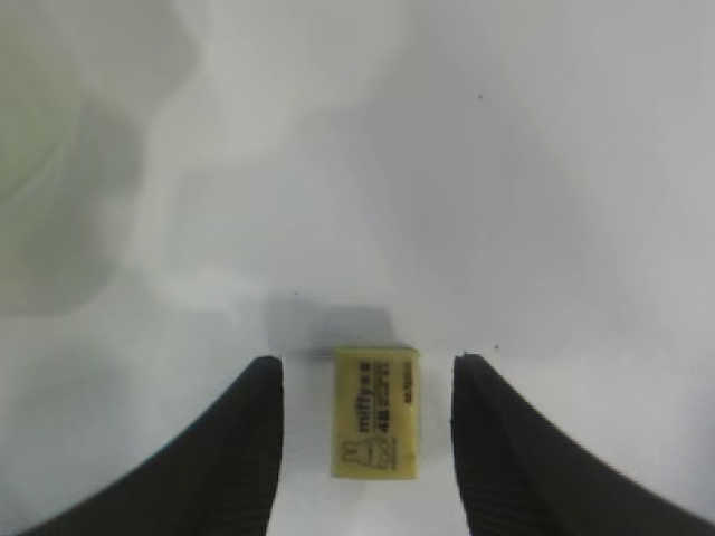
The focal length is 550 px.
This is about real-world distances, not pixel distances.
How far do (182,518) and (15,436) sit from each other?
11.3cm

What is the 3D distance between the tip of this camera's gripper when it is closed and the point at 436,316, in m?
0.038

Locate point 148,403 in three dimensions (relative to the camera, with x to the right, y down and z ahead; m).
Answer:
(-0.057, 0.042, 0.150)

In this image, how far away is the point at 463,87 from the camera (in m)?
0.156

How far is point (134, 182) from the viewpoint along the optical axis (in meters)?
0.155

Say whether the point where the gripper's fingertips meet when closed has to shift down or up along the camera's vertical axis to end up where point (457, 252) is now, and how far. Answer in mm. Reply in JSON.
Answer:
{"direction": "up", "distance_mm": 31}

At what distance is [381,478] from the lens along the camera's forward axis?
0.446 feet

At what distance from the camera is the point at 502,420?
0.089m

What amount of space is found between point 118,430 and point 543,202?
0.131 m

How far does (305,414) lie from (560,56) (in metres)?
0.123

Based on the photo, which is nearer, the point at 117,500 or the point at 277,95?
the point at 117,500

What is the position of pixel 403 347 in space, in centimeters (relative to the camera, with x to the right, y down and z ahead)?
(1.2, 2.7, 15.0)

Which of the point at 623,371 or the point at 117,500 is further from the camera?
the point at 623,371

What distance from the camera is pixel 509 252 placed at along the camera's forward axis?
15.2 cm

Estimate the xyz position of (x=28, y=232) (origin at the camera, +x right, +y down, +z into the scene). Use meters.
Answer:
(-0.091, -0.005, 0.154)

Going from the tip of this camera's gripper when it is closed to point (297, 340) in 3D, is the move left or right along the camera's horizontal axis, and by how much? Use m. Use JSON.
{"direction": "left", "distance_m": 0.019}

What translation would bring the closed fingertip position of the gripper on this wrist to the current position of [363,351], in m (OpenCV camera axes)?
(-0.001, -0.006, 0.019)

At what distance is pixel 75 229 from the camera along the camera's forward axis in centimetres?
15.4

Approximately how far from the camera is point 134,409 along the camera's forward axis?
150mm

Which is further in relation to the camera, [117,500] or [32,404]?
[32,404]

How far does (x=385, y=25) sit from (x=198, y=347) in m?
0.105

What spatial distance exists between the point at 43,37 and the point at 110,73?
0.070 feet

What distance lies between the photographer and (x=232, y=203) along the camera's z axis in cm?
15.4

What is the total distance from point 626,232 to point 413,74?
0.241 feet

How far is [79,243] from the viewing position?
15.3 cm
